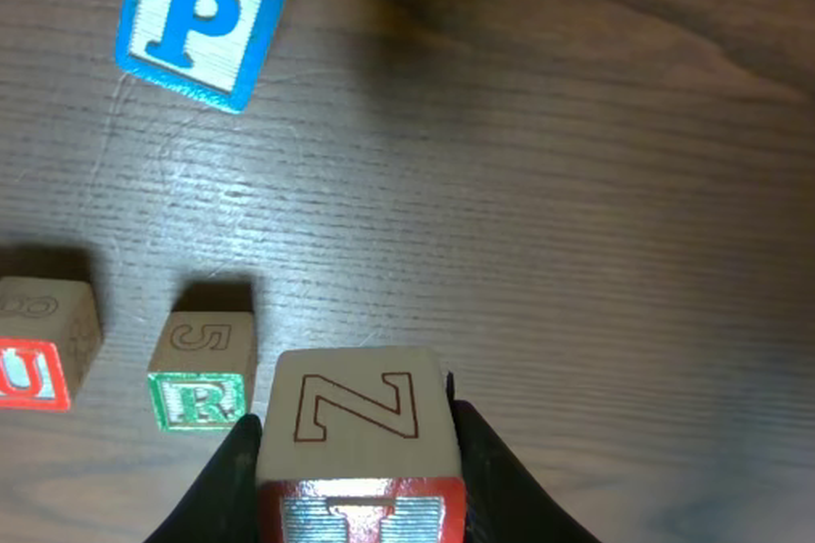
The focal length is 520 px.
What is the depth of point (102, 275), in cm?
17.5
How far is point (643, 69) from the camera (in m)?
0.143
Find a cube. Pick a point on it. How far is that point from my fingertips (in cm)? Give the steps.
Where the fingertips would meet: pixel (340, 454), depth ≈ 9.5 cm
Cube: pixel (206, 355), depth ≈ 16.7 cm
Ahead = object depth - fingertip depth = 16.7 - 9.5 = 7.2 cm
Right of the fingertips ≈ -4.3 cm
Down from the fingertips ≈ -0.5 cm
Distance = √(ahead² + right² + down²) = √(7.2² + (-4.3)² + (-0.5)²) = 8.4 cm
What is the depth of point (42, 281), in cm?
17.3
